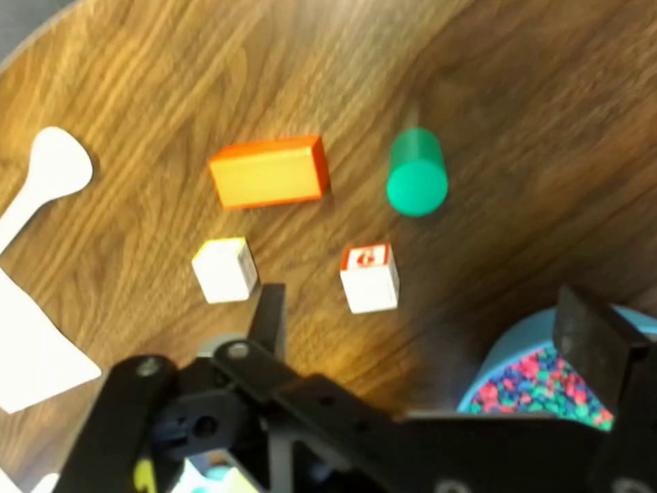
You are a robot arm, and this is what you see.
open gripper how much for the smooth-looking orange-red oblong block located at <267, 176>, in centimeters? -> I'd say 3.9 cm.
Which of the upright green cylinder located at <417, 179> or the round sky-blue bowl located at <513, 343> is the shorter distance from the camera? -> Looks like the upright green cylinder.
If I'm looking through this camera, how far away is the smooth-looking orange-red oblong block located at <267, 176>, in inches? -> Depth: 11.0 in.
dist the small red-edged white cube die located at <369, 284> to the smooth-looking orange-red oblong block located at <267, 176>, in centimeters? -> Roughly 8.9 cm in a straight line.
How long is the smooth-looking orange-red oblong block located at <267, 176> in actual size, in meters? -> Roughly 0.065 m.
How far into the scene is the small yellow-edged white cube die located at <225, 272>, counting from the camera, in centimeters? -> The small yellow-edged white cube die located at <225, 272> sits about 31.6 cm away.
